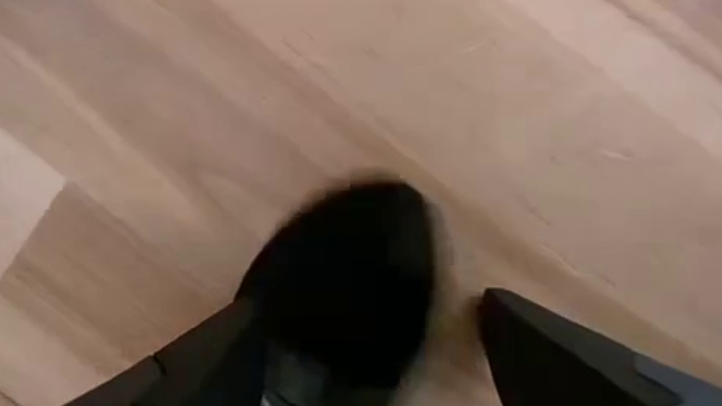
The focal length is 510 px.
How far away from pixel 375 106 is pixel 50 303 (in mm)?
92

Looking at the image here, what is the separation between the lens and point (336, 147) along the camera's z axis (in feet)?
0.377

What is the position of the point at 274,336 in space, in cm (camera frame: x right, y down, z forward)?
(-2.0, 3.0, 11.2)

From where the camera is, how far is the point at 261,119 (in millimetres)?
115

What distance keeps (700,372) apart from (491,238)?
0.055m

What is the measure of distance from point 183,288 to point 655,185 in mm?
108

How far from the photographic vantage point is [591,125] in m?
0.112

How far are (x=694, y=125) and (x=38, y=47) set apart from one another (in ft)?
0.489

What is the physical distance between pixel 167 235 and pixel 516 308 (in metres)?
0.079

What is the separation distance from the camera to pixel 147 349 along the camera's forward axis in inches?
4.67

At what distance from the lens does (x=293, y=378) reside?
0.371 ft

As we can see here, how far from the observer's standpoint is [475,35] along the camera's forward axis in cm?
11.3

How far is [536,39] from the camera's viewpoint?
0.112 meters

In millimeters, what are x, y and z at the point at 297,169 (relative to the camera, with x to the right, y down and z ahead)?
(-15, -8, 116)

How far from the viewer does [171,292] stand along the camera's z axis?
0.118 meters

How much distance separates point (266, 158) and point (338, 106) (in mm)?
20

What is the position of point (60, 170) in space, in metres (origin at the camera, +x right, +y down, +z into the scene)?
(-0.072, -0.008, 0.118)

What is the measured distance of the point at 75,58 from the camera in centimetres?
11.7
